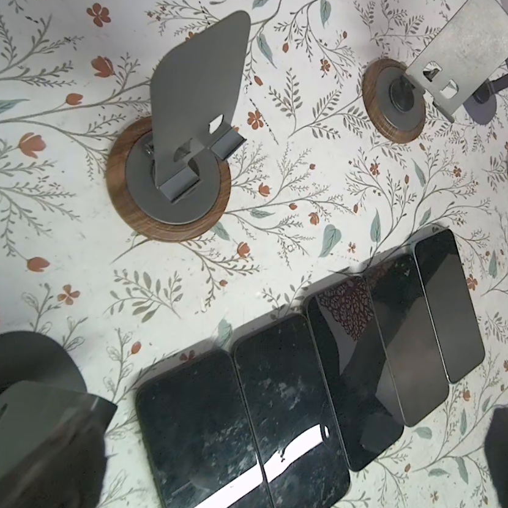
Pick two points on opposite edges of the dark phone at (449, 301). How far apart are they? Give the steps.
Actual size ≈ 14.6 cm
Opposite edges: (431, 235), (468, 372)
Size in the image = √((468 − 431)² + (372 − 235)²) = 142 px
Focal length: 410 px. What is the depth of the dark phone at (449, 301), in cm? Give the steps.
Distance from the camera = focal length × actual size / size in the image = 410 × 14.6 / 142 = 42.2 cm
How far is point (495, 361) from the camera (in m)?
0.486
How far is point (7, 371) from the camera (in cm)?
24.6
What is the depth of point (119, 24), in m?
0.322
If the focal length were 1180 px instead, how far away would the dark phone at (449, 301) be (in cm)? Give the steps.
Distance from the camera = focal length × actual size / size in the image = 1180 × 14.6 / 142 = 121.3 cm
